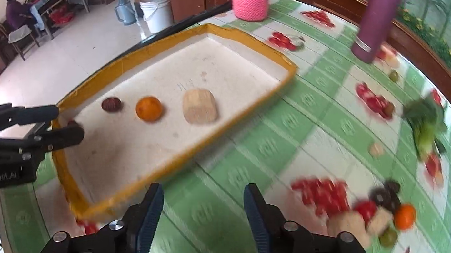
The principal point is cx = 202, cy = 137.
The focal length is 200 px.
Using a camera-centered coordinate system with x right, y up, z forward, where is the dark red date, in inches? (-4.8, 1.7, 9.7)
